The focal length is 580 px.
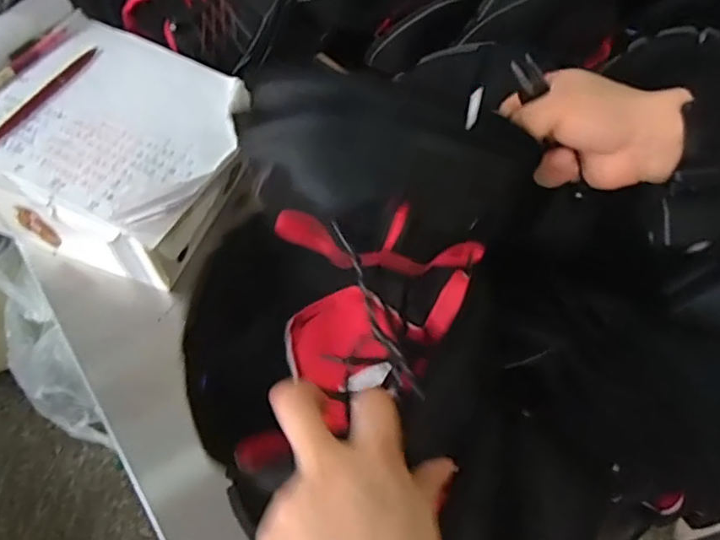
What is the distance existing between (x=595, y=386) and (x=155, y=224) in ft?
1.178

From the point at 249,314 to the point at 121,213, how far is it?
0.524 ft

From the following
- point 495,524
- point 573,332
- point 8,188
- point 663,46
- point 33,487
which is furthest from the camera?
point 33,487

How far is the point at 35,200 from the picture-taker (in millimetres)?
503

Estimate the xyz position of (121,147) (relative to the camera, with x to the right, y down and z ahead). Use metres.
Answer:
(-0.210, -0.109, 0.527)

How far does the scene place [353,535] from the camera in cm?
22.8

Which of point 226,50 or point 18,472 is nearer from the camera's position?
point 226,50

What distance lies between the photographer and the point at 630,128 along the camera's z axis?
13.14 inches

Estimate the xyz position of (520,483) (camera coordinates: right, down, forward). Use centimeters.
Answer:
(9.2, 12.3, 32.9)

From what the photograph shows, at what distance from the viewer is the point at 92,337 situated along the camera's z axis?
73.5cm

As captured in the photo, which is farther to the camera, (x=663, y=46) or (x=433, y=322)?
(x=663, y=46)

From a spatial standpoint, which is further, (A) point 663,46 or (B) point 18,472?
(B) point 18,472

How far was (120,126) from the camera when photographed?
53.9cm

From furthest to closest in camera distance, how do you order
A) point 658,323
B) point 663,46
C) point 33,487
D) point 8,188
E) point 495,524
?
point 33,487
point 663,46
point 8,188
point 658,323
point 495,524

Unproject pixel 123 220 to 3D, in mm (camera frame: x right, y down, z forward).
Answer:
(-192, -40, 485)

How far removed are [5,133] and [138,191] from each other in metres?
0.155

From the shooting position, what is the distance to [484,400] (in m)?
0.340

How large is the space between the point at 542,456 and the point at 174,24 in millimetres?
535

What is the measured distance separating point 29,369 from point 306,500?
2.289ft

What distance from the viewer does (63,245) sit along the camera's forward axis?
1.844 feet

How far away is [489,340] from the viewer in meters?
0.343

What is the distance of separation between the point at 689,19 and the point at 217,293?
60.2 cm

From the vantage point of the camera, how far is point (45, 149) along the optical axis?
1.721 feet
